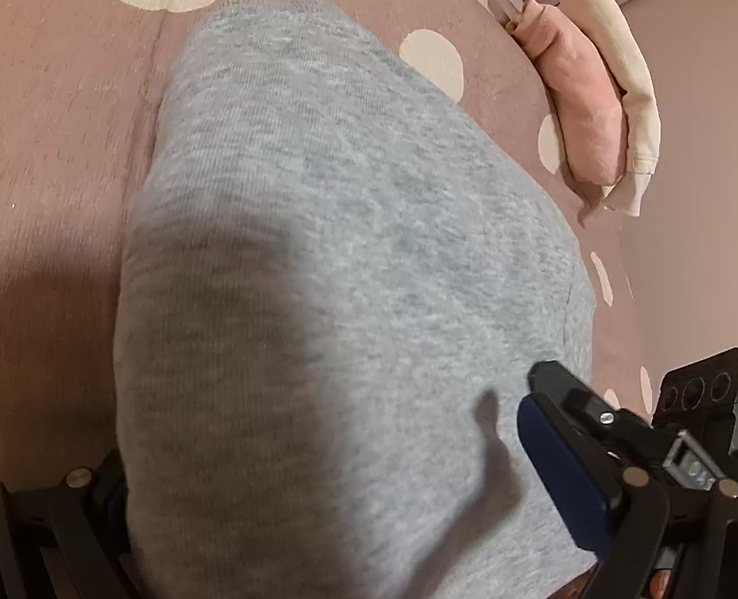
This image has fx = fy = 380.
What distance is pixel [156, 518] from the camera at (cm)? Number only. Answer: 6.1
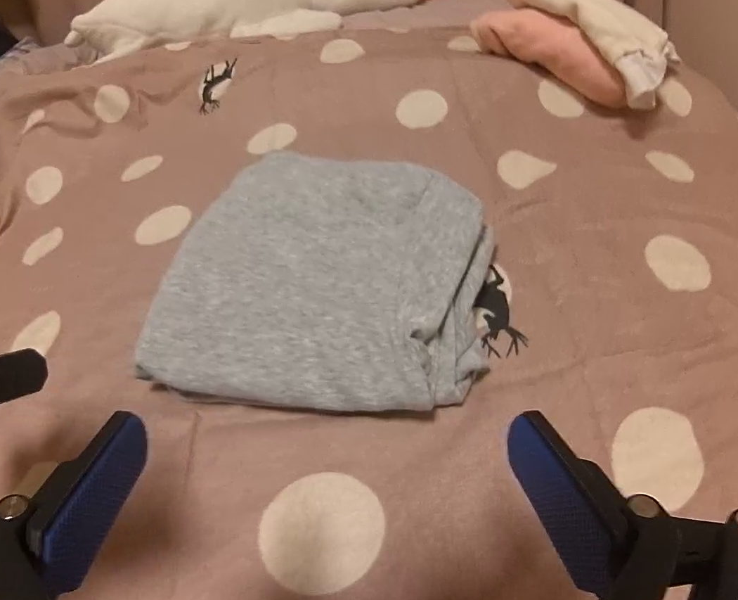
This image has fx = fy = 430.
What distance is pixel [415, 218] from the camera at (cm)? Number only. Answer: 30.9
